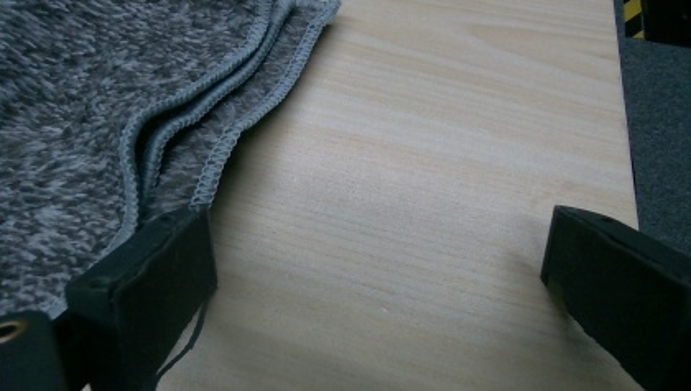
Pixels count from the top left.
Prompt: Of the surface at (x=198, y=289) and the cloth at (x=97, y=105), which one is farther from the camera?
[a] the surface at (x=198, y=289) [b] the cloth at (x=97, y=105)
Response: [b]

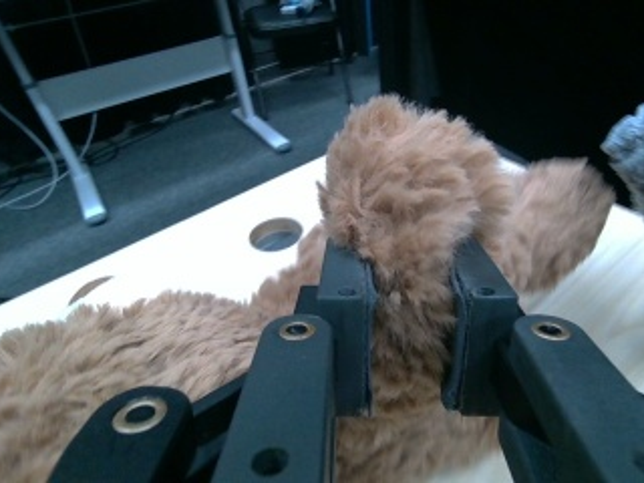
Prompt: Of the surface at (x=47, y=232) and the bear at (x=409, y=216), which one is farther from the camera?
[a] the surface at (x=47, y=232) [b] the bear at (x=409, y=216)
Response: [a]

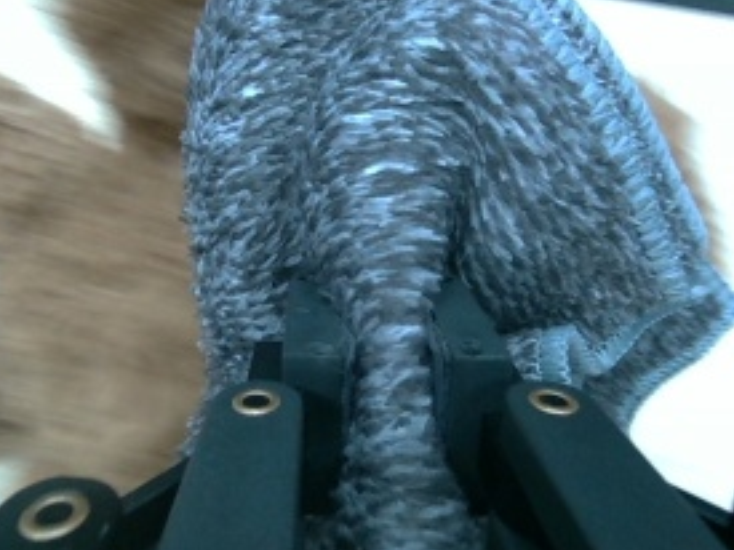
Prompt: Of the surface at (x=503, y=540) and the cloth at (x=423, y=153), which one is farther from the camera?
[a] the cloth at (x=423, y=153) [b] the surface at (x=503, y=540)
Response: [a]

